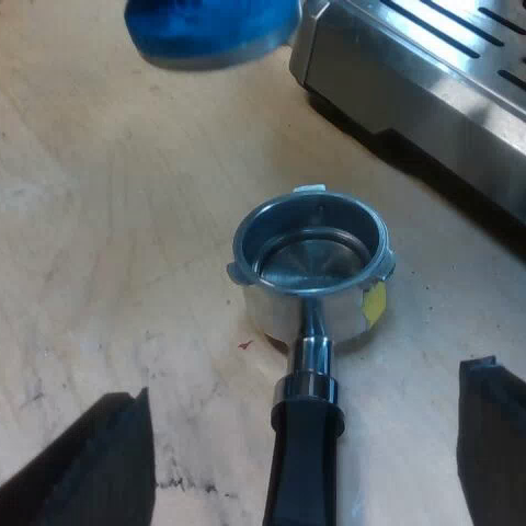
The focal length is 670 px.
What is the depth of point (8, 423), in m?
0.25
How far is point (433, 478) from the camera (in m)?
0.23
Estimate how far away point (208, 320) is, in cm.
28.2
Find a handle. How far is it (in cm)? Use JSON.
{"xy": [309, 424], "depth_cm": 22.1}
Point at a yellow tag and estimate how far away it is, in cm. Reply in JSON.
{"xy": [375, 296], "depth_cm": 24.8}
